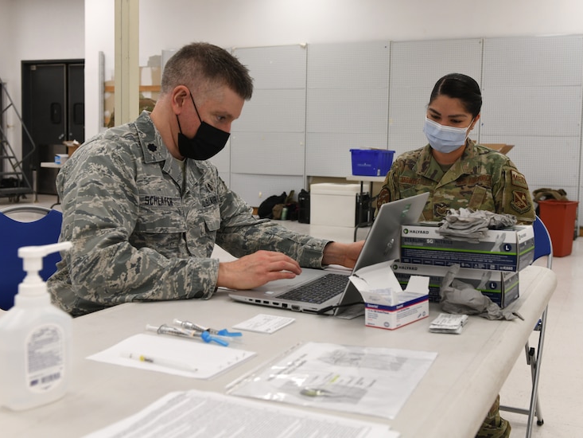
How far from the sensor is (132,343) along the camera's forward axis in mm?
1079

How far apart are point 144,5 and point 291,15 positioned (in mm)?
2249

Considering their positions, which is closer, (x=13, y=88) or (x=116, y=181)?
(x=116, y=181)

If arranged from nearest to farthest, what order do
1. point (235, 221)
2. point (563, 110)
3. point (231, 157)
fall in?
1. point (235, 221)
2. point (563, 110)
3. point (231, 157)

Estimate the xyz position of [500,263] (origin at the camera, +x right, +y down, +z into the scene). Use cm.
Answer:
(44, 9, 135)

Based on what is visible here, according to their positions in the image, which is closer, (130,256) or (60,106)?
(130,256)

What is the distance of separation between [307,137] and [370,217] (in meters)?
1.58

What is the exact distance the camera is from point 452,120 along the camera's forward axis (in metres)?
2.33

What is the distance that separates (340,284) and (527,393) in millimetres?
1505

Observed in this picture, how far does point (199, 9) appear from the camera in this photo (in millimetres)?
8846

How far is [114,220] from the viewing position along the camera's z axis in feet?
4.68

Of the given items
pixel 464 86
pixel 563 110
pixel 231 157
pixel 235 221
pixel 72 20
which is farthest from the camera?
pixel 72 20

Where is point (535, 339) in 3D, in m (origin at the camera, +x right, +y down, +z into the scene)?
(1.27, 0.63, 3.38)

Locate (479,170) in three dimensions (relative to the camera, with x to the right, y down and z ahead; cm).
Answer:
(67, -18, 232)

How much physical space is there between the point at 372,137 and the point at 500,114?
5.01 ft

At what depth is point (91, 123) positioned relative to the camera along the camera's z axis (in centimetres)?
961

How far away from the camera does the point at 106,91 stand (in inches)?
375

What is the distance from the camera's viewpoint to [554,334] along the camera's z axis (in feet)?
11.5

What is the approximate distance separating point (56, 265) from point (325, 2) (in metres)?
7.09

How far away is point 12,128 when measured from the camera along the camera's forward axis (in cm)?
1141

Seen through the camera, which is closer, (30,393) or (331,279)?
(30,393)

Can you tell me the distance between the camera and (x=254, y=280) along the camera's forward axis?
1.46 metres

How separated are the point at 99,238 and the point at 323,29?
7.31 meters
